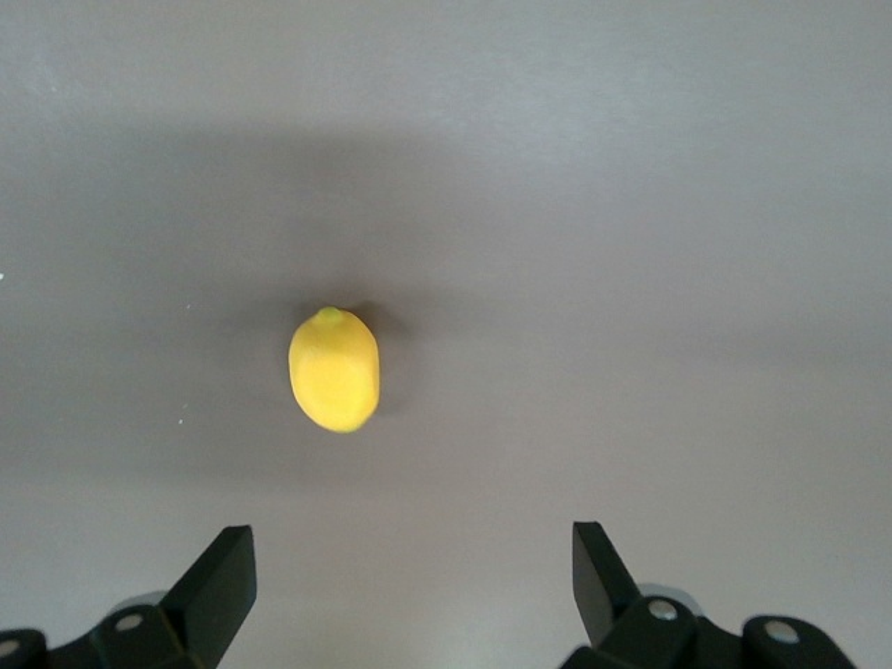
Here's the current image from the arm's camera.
What's the lateral misalignment of the yellow-orange lemon @ (336,370) relative to the jaws? Reply in plain English.
6.2cm to the left or so.
Please report the up or down distance, in the wrist camera image, between the gripper's pointing line and the yellow-orange lemon @ (336,370). Reply in plain English.
Approximately 1.5cm up.
